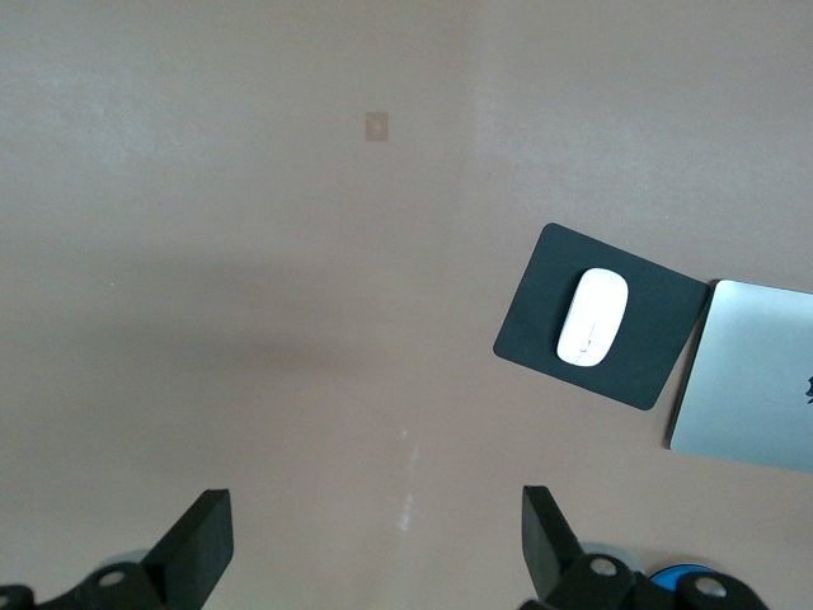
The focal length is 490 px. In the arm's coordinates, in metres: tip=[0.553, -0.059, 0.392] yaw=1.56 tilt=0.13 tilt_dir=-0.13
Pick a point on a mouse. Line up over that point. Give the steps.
Mouse: pixel (593, 317)
Spot straight below the gripper: (406, 289)
Error right in the image: about 0.204 m
Error up in the image: about -0.030 m
Image right, in the arm's axes = (cos(yaw), sin(yaw)) = (cos(1.56), sin(1.56)) = (0.011, 1.000)
Image up, in the arm's axes = (-sin(yaw), cos(yaw)) = (-1.000, 0.011)
Move = error right * image right + error up * image up = 0.204 * (0.011, 1.000) + (-0.030) * (-1.000, 0.011) = (0.032, 0.204) m
Goal = tip + move = (0.553, -0.059) + (0.032, 0.204) = (0.585, 0.145) m
Distance to move = sqrt(0.032^2 + 0.204^2) = 0.206 m
Lined up before moving (within 0.02 m)? 0.206 >= 0.02, so no
